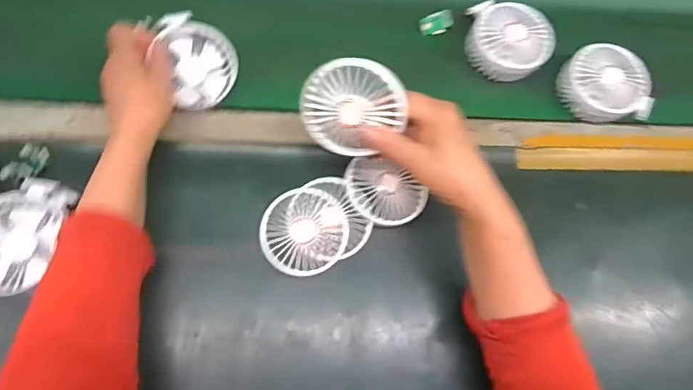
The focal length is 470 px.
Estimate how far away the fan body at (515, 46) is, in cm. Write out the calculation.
Edges: (464, 42), (556, 42)
True size ≈ 11.1 cm
Size in pixels = 556 - 464 = 92 px
Distance = focal length · true size / size in pixels = 470 · 11.1 / 92 = 56.7 cm
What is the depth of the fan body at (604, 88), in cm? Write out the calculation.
Edges: (555, 83), (652, 83)
True size ≈ 11.5 cm
Size in pixels = 652 - 555 = 97 px
Distance = focal length · true size / size in pixels = 470 · 11.5 / 97 = 55.7 cm
